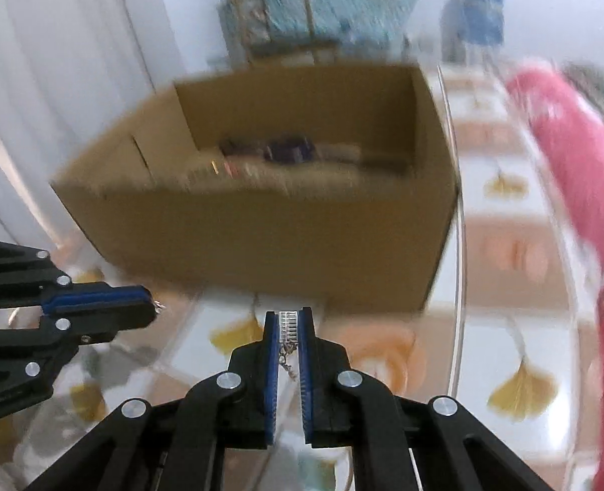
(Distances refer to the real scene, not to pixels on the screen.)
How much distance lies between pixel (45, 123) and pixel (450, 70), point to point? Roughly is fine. 145 cm
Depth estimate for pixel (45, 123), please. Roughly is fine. 89 cm
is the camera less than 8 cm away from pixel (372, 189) Nope
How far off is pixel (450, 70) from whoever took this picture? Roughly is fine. 49 cm
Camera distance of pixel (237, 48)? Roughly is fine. 169 cm
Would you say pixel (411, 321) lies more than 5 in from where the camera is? Yep
